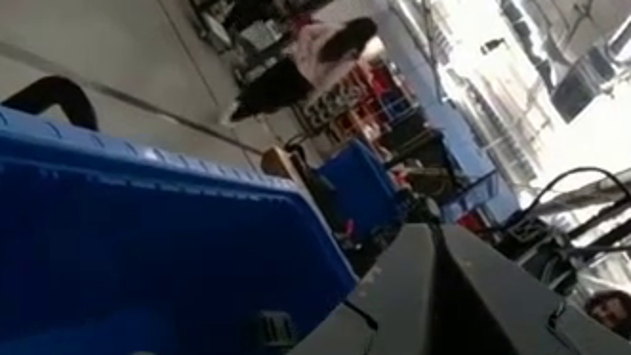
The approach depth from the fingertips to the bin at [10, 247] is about 0.17 meters.
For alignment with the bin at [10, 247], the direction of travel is left.
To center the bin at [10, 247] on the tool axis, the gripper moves 0.19 meters to the left and 0.09 meters down.
